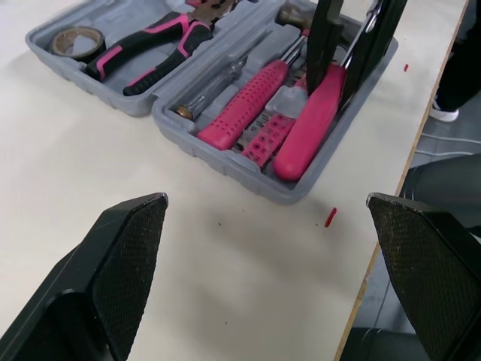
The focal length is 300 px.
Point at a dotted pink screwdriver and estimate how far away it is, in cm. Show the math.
Location: (244, 105)
Opposite edges: (248, 82), (268, 101)
Size in pixels = sqrt((268 - 248)^2 + (101 - 82)^2) = 28 px
True size ≈ 2.1 cm
Depth = focal length * true size / size in pixels = 300 * 2.1 / 28 = 22.5 cm
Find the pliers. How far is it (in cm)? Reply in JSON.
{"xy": [137, 43], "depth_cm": 24.0}
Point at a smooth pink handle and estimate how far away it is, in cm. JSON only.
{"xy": [312, 121], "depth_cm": 19.7}
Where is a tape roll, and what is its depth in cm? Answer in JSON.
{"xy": [77, 39], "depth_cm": 24.5}
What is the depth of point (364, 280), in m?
0.18
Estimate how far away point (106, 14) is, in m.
0.27
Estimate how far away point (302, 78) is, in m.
0.23
